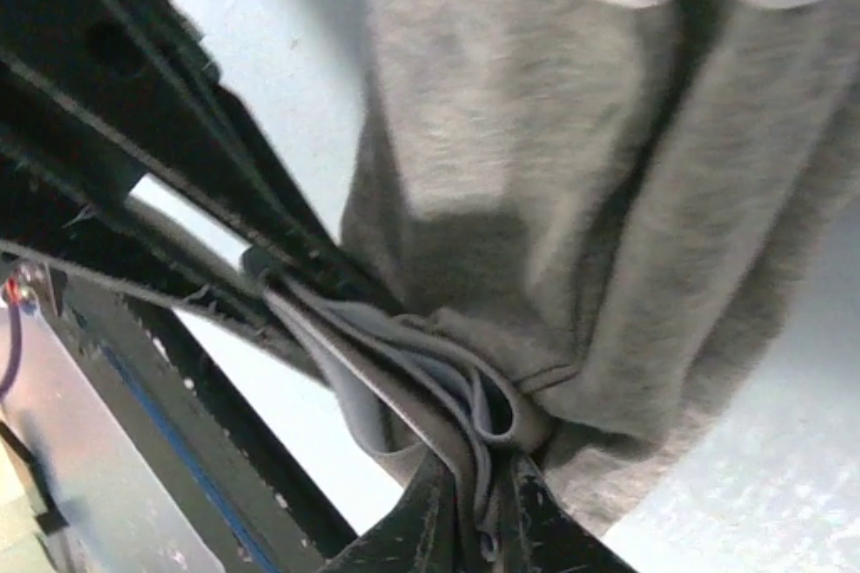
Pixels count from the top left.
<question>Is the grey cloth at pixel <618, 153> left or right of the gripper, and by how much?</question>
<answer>Right by 2.0 centimeters</answer>
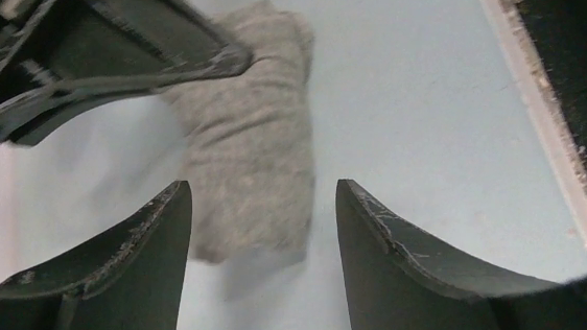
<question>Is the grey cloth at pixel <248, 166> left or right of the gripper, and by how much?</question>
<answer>Left by 0.7 centimeters</answer>
